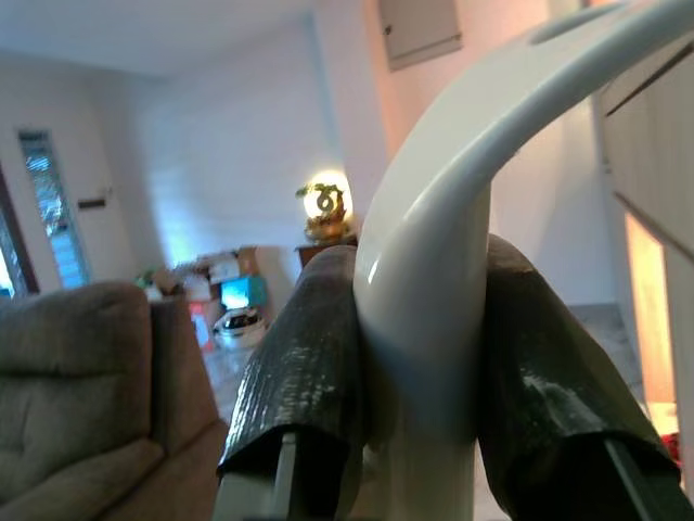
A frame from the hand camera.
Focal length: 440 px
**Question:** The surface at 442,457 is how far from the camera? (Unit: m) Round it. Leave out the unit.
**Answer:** 0.07

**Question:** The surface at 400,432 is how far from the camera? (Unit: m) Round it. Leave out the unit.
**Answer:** 0.07

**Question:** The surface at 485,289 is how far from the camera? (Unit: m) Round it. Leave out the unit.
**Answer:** 0.06

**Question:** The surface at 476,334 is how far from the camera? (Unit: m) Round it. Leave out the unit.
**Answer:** 0.07

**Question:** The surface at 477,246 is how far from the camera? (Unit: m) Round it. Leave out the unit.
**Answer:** 0.06

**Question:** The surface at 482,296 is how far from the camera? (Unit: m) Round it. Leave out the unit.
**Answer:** 0.06

